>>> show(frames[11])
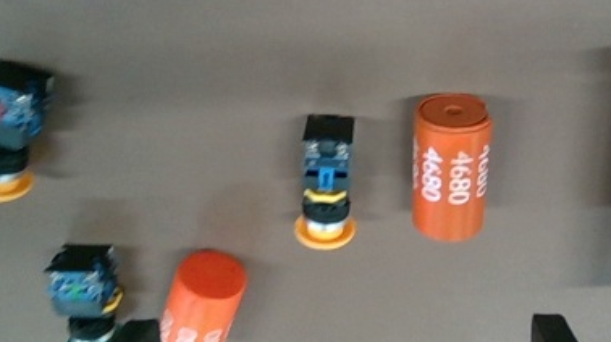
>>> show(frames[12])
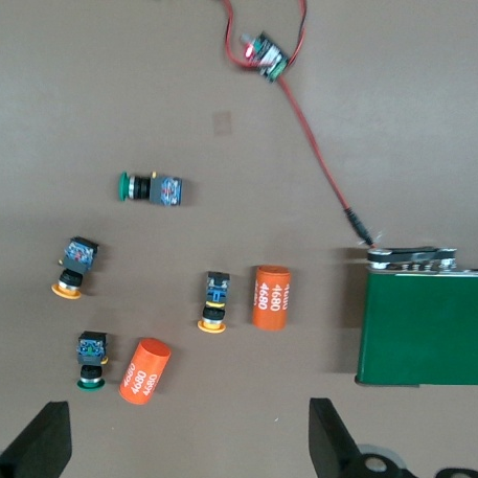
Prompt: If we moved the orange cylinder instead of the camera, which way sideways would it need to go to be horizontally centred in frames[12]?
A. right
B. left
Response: A

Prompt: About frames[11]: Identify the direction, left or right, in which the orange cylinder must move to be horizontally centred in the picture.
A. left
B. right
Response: A

